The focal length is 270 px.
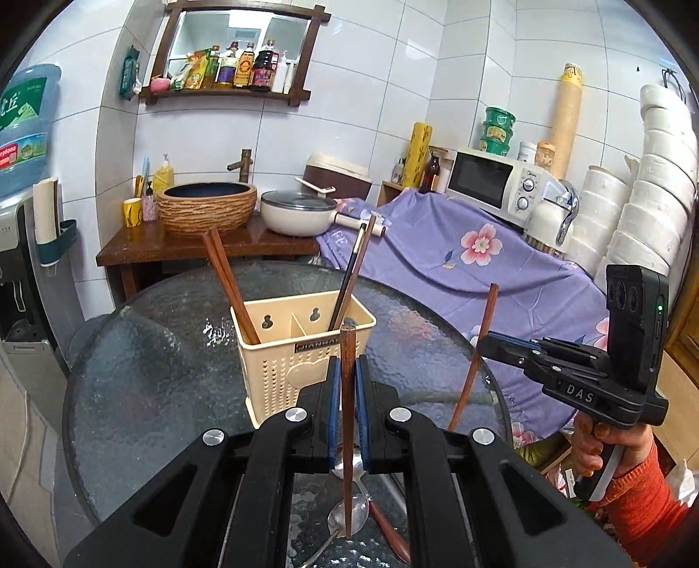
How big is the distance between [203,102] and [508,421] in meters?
1.450

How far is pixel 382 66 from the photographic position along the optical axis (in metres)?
1.012

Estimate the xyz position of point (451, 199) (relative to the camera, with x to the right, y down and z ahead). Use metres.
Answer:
(0.441, -0.408, 1.055)

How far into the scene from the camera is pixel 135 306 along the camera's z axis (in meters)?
0.434

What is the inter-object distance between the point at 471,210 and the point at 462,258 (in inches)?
9.01

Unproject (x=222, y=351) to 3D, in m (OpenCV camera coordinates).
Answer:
(-0.211, 0.096, 0.405)

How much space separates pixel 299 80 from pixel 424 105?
0.735 m

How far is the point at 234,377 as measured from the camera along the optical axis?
0.364 meters

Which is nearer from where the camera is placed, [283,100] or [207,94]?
[207,94]

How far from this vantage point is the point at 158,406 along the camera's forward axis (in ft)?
0.910

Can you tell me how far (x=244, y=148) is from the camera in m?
1.012

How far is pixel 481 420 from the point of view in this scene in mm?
367

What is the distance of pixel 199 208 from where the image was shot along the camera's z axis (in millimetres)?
700

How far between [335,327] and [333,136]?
1.162 meters

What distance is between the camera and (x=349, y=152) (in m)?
1.230

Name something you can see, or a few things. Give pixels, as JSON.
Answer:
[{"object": "glass table", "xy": [132, 394]}]

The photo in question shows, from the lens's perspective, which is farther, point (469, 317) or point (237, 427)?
point (469, 317)

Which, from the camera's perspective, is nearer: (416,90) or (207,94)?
(207,94)
